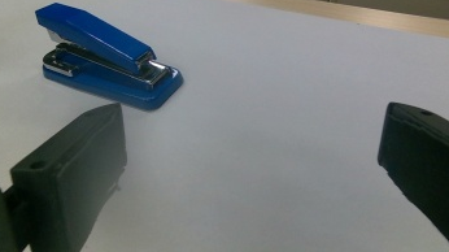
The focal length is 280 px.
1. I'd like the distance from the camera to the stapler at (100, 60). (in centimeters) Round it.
24cm
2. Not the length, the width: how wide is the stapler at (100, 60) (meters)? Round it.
0.06m
